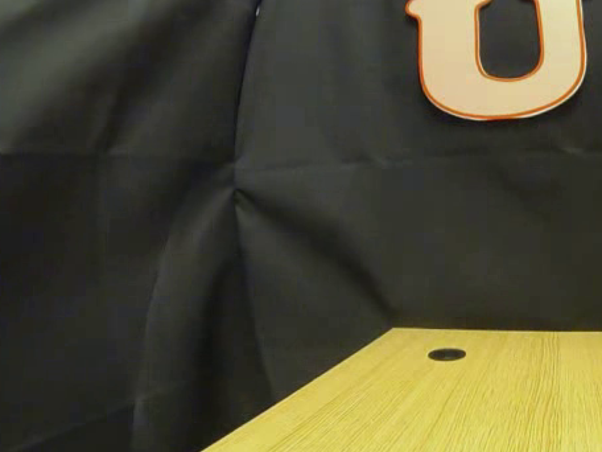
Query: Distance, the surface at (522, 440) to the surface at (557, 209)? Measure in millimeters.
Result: roughly 427mm
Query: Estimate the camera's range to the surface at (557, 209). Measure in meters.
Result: roughly 0.560m
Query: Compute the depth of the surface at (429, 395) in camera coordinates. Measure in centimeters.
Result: roughly 42.7cm
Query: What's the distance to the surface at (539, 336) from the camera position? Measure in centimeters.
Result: roughly 58.1cm
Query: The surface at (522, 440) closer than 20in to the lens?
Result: yes
